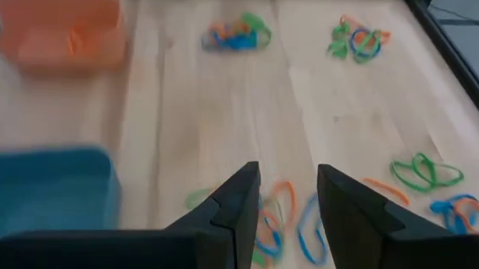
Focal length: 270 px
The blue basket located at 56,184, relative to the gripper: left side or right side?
left
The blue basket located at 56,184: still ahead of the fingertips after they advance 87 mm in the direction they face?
Yes
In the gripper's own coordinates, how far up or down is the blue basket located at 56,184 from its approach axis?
Down 102 mm
